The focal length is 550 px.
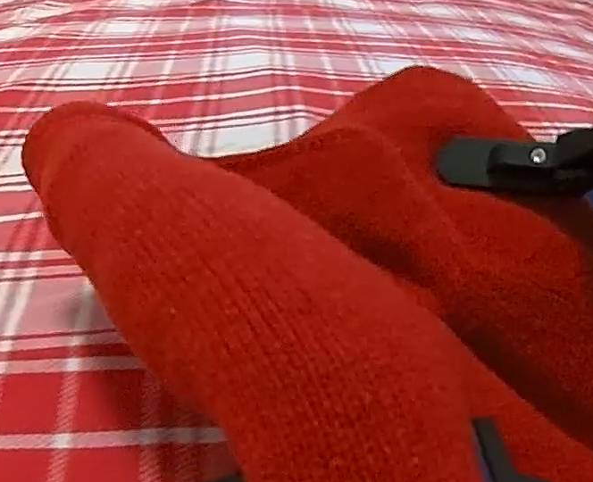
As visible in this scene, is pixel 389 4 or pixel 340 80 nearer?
pixel 340 80

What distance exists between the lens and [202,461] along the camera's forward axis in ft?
0.652

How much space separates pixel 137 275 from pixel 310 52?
0.495 meters

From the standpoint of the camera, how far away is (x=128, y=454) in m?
0.198

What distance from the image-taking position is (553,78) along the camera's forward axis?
1.969 feet

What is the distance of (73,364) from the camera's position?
23.2 cm

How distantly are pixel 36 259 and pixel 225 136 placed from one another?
0.578 feet

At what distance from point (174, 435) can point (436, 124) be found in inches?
6.18

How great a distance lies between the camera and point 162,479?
0.191 metres

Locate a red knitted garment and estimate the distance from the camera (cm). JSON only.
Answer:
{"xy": [354, 311], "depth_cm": 11.2}

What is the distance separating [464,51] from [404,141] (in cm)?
52.6

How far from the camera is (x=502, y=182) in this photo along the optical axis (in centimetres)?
16.5

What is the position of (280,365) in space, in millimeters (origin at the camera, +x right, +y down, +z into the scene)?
(-3, 24, 103)

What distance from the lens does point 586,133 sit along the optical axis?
12.9 centimetres

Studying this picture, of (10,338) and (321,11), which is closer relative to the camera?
(10,338)

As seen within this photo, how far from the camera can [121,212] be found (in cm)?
14.6

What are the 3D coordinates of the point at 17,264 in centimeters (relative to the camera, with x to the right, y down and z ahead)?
(-16.0, 1.0, 28.4)
